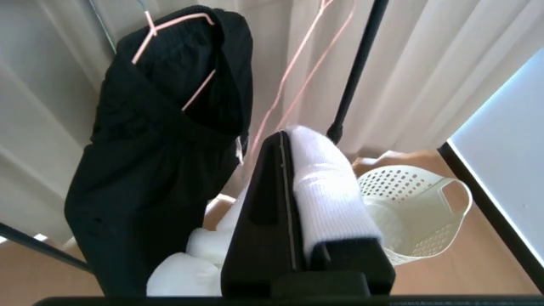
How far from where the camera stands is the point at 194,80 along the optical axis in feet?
1.50

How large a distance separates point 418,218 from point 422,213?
3.6cm

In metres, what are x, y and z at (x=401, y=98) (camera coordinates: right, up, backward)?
(0.515, 0.207, -1.086)

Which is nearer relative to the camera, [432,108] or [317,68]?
[317,68]

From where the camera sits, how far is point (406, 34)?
817 millimetres

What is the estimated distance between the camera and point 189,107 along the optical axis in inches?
17.92

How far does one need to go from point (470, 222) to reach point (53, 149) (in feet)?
5.86

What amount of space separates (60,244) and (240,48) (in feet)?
4.56

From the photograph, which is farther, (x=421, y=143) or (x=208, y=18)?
(x=421, y=143)

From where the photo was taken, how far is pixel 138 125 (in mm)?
352

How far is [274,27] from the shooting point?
2.287 ft

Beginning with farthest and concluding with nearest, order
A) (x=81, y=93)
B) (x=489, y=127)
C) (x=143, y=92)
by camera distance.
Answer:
(x=489, y=127) → (x=81, y=93) → (x=143, y=92)

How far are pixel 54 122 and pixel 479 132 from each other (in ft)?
5.52

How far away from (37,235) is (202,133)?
1281 mm

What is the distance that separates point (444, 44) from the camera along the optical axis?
35.48 inches

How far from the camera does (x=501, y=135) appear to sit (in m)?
1.23

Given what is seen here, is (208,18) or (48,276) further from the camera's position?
(48,276)

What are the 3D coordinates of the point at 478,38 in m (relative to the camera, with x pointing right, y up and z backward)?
(0.688, 0.371, -0.917)

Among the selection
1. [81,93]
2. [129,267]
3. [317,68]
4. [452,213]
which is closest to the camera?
[129,267]

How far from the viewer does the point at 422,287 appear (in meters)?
1.20

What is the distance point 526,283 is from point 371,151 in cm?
86.5

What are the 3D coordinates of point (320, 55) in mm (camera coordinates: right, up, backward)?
(151, 283, -824)

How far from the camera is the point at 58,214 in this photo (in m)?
1.11
